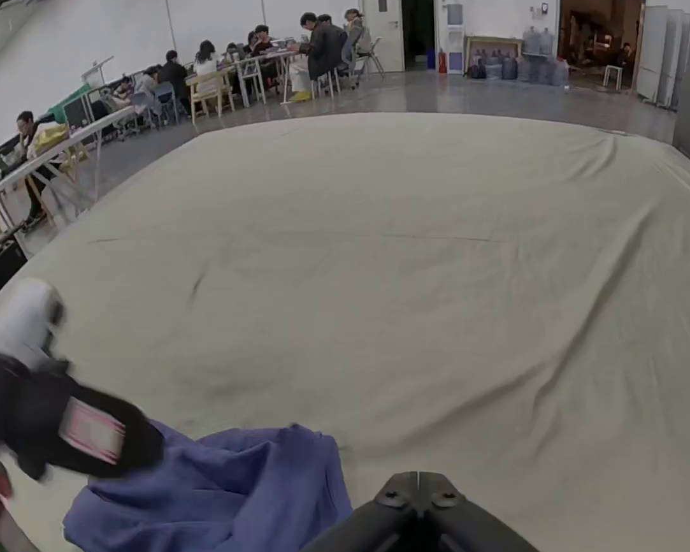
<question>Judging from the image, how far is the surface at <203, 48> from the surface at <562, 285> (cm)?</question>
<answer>about 570cm</answer>
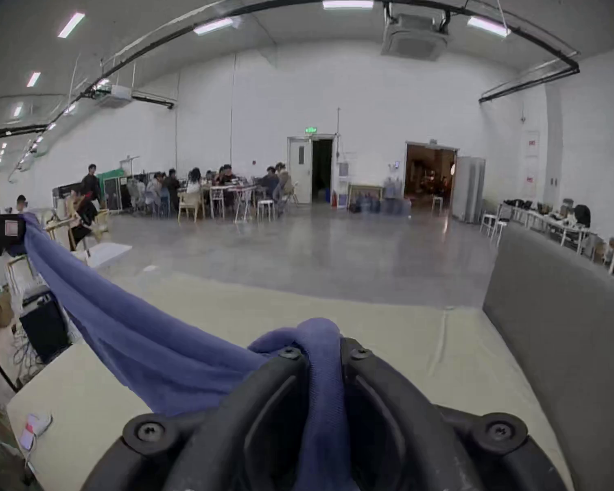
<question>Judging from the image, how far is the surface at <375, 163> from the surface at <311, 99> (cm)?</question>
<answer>about 271cm</answer>
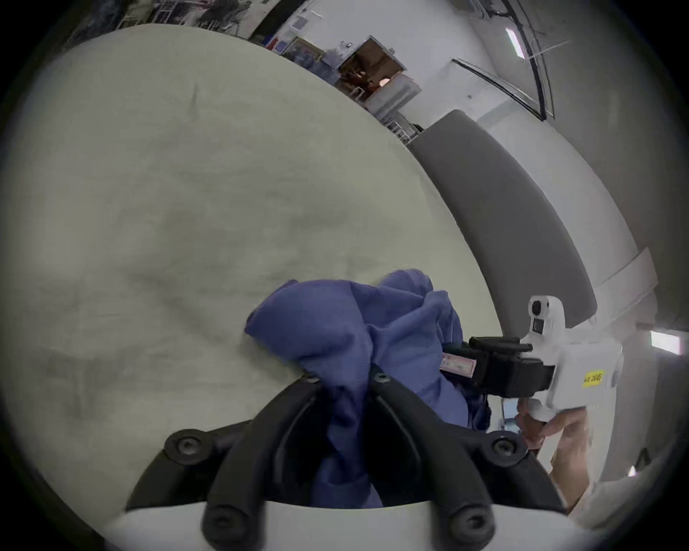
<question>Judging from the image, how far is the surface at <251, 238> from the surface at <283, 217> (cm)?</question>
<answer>about 4cm</answer>
